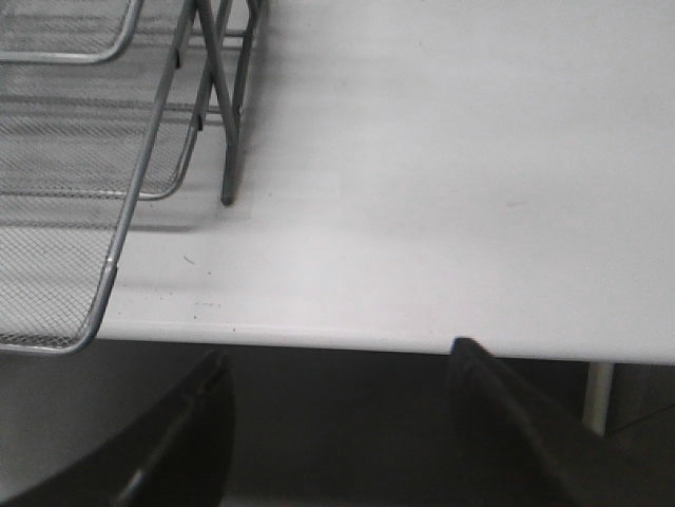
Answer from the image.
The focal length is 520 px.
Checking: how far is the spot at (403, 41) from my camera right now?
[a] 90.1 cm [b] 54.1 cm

[b] 54.1 cm

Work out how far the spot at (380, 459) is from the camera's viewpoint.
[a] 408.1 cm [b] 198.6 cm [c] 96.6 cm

[c] 96.6 cm

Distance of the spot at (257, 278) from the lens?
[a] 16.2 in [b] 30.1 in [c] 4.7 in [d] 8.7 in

[a] 16.2 in

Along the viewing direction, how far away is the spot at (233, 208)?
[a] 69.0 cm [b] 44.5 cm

[b] 44.5 cm

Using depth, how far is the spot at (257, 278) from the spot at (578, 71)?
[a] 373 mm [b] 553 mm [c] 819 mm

[a] 373 mm

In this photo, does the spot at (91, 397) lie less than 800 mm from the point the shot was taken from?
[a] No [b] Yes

[a] No

